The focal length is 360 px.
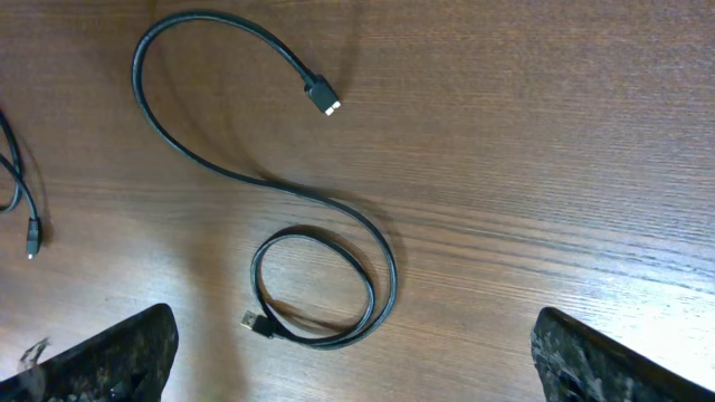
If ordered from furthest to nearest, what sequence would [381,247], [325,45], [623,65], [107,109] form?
[107,109] → [381,247] → [325,45] → [623,65]

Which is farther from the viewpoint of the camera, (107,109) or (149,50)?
(107,109)

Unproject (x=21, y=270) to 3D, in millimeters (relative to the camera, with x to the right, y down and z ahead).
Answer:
(-411, 88, 444)

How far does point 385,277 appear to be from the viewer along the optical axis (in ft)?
0.914

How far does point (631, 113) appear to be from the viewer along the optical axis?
7.68 inches

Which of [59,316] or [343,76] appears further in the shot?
[59,316]

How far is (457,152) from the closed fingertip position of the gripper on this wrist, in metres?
0.165

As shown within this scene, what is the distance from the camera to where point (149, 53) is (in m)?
0.284

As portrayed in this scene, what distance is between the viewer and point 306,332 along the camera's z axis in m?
0.323

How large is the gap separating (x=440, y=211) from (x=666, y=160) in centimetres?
12.7

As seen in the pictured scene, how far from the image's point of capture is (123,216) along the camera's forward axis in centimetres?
35.3

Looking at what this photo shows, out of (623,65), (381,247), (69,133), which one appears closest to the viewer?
(623,65)

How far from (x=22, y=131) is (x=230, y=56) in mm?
267

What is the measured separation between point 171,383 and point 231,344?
12.8cm

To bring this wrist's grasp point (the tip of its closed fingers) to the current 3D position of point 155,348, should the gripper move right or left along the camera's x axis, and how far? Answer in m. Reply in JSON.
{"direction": "left", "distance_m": 0.047}

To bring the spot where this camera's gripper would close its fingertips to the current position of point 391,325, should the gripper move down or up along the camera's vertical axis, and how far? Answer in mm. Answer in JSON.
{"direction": "down", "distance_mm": 67}

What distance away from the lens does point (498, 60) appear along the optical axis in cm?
20.8

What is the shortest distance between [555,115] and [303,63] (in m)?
0.162

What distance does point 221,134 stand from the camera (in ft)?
0.938

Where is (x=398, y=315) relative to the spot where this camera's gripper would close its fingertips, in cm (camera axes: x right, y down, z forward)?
(3.5, 5.7, 19.1)

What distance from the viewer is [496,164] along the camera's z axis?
0.743ft

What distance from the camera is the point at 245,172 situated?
29.0cm

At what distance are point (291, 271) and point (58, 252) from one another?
0.300m

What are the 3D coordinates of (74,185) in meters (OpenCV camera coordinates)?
(-0.283, -0.014, 0.363)

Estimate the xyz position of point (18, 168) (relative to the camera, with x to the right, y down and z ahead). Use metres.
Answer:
(-0.355, -0.033, 0.380)

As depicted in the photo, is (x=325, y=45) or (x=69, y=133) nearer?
(x=325, y=45)

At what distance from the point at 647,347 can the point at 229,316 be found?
33.2cm
